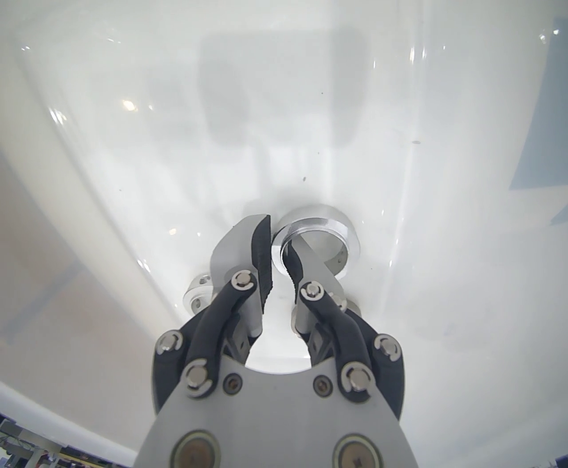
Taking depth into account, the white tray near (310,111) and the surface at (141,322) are 22.5 cm apart.
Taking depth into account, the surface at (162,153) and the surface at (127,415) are 18.2 cm apart.
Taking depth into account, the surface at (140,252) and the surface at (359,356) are 15.0 cm apart.
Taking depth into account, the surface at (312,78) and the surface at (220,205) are 7.7 cm apart.
